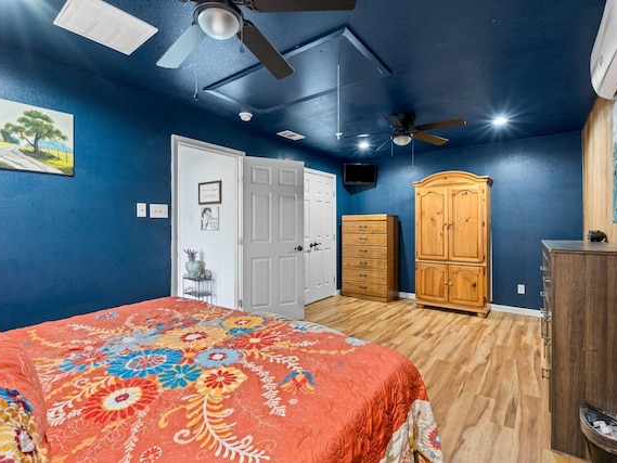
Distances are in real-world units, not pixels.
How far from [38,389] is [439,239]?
4518mm

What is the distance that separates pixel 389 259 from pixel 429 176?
55.8 inches

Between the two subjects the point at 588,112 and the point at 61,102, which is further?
the point at 588,112

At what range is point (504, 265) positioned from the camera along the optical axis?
4549 mm

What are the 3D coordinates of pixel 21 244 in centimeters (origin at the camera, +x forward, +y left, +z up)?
(213, 199, -9)

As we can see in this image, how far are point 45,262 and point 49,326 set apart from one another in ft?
3.00

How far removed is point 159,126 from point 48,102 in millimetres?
843

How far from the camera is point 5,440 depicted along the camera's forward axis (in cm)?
51

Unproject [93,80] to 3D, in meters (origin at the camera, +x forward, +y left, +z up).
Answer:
(2.50, 1.74, 1.22)

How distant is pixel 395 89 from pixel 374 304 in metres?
3.18

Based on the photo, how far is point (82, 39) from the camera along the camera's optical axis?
2016 mm

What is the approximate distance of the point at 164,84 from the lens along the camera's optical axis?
2.66 metres

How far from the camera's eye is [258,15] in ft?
5.92

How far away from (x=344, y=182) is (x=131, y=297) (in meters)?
4.04

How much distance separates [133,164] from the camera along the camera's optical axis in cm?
275

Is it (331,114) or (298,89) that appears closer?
(298,89)

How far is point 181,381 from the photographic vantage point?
1.06 metres

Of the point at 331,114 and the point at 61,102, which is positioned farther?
the point at 331,114

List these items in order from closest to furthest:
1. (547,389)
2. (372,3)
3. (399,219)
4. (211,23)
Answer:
(211,23), (372,3), (547,389), (399,219)

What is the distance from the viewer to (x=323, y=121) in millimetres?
3719

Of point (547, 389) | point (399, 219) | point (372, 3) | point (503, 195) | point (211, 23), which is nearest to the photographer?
point (211, 23)

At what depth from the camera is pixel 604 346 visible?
1.64 metres

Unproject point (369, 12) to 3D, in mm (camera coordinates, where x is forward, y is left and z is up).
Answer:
(1795, -344, 1247)
